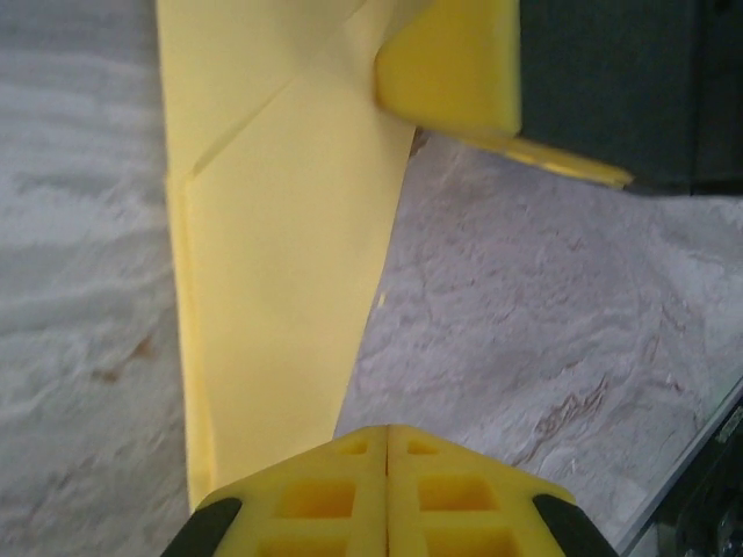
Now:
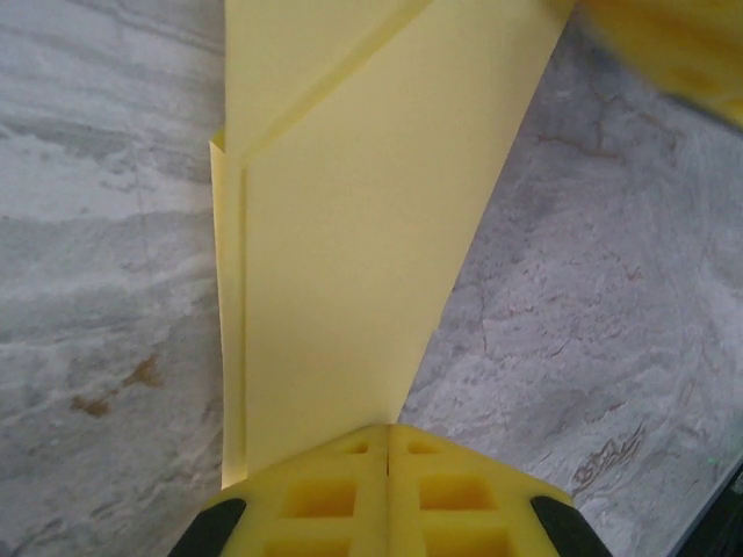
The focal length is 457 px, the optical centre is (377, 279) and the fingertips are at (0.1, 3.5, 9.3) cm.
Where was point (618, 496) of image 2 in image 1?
[586, 445]
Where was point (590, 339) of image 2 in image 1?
[537, 305]
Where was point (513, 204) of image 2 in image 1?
[443, 195]
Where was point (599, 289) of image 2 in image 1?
[540, 261]
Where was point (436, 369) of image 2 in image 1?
[386, 337]
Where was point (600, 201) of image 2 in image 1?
[531, 184]
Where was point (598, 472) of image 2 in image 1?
[562, 424]
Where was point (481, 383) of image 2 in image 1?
[430, 348]
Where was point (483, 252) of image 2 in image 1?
[418, 237]
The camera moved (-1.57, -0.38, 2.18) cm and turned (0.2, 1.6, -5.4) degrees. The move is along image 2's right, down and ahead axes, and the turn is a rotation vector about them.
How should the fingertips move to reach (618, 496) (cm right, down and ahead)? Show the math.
Match in image 1: (586, 445)
Lens distortion: small
Corrected for the turn = (586, 445) rotated by (-0.2, -1.6, 5.4) degrees = (555, 463)
Parallax in x = 555 - 618 = -63 px
Pixels from centre = 555 - 377 = 178 px
Depth = (focal length * move right - pixels from centre * move ahead) / parallax = (457 * (-1.57) - 178 * 2.18) / (-63) = (-717.49 - 388.04) / (-63) = -1105.53 / (-63) = 17.5 cm
Right of the camera ~ 9.4 cm
Down from the camera ~ 8.4 cm
Offset = (right, down, depth) - fingertips = (9.4, 8.4, 17.5) - (0.1, 3.5, 9.3) = (9.3, 4.9, 8.2) cm
If I closed now, would that point be between the fingertips? no
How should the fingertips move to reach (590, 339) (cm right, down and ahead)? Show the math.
Match in image 1: (537, 305)
Lens distortion: small
Corrected for the turn = (537, 305) rotated by (-0.2, -1.6, 5.4) degrees = (520, 321)
Parallax in x = 520 - 590 = -70 px
Pixels from centre = 520 - 377 = 143 px
Depth = (focal length * move right - pixels from centre * move ahead) / parallax = (457 * (-1.57) - 143 * 2.18) / (-70) = (-717.49 - 311.74) / (-70) = -1029.23 / (-70) = 14.7 cm
Right of the camera = (x - centre x) * depth / focal length = (590 - 377) * 14.7 / 457 = 6.9 cm
Down from the camera = (y - centre y) * depth / focal length = (339 - 279) * 14.7 / 457 = 1.9 cm
Offset = (right, down, depth) - fingertips = (6.9, 1.9, 14.7) - (0.1, 3.5, 9.3) = (6.8, -1.6, 5.4) cm
If I closed now, would that point be between the fingertips? no
